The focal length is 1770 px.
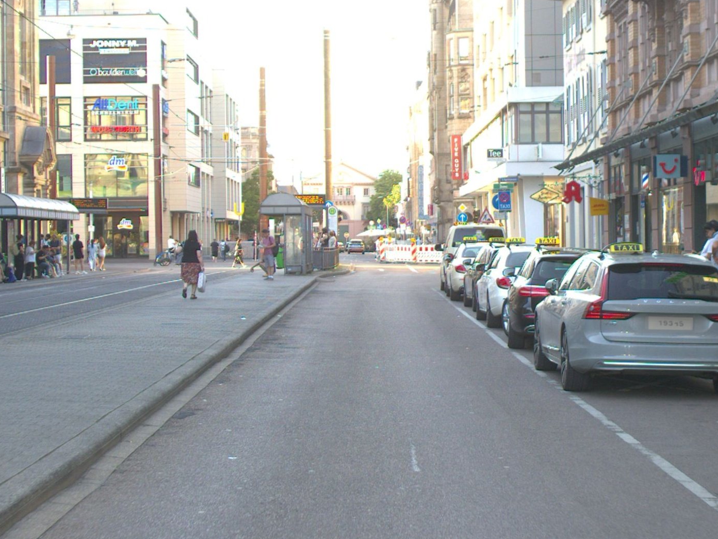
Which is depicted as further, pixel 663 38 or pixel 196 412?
pixel 663 38

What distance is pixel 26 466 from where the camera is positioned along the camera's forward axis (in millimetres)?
10797

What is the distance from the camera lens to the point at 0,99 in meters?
77.8

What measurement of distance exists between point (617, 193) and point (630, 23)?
568 cm

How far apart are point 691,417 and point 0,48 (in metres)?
66.3

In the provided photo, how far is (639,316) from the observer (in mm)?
17474

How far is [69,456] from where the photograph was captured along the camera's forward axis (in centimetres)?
1137

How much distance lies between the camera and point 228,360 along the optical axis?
21.2 metres

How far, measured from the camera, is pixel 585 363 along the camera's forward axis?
58.8 feet

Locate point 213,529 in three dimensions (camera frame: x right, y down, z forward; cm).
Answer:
(-78, 139, 952)

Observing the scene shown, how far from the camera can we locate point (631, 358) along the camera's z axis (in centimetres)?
1745

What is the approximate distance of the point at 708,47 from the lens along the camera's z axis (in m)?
37.3

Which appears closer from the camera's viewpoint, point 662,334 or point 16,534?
point 16,534

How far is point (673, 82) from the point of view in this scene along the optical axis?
41714mm

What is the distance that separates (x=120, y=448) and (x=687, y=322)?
7.02 m

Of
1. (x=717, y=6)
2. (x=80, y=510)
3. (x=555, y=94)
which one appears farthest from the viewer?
(x=555, y=94)

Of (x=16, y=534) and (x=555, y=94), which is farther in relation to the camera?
(x=555, y=94)

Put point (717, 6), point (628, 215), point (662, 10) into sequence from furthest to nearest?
point (628, 215) > point (662, 10) > point (717, 6)

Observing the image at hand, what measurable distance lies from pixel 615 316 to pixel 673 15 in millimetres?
25523

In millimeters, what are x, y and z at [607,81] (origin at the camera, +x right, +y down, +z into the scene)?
(7735, -5827, 54983)

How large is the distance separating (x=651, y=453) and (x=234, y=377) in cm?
737

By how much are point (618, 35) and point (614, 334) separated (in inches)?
1445

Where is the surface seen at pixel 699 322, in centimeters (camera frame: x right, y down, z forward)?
(335, 52, 1741)
